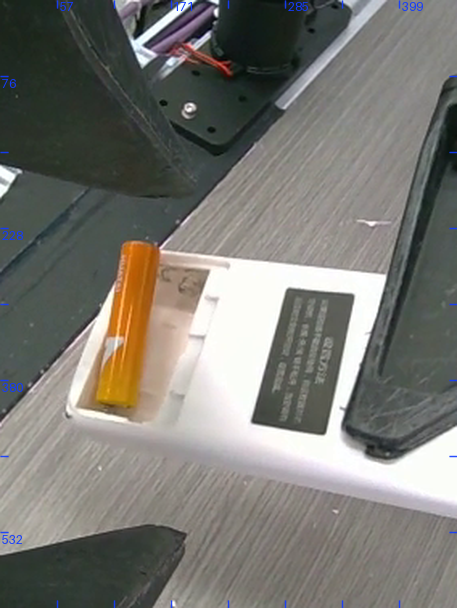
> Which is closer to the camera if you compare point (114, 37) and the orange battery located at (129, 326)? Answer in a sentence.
Point (114, 37) is closer to the camera.
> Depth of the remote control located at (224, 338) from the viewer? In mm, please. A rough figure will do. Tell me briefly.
About 151 millimeters.
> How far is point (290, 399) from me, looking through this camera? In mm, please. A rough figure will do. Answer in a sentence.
It's roughly 139 millimeters from the lens.
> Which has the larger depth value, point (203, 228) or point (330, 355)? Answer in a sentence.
It would be point (203, 228).
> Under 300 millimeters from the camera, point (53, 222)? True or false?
False
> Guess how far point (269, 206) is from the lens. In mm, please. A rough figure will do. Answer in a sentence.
The camera is 426 millimeters from point (269, 206).
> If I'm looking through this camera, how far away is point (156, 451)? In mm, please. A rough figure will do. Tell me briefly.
Roughly 148 millimeters.
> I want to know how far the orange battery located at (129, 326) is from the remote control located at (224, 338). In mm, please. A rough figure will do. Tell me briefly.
~24 millimeters
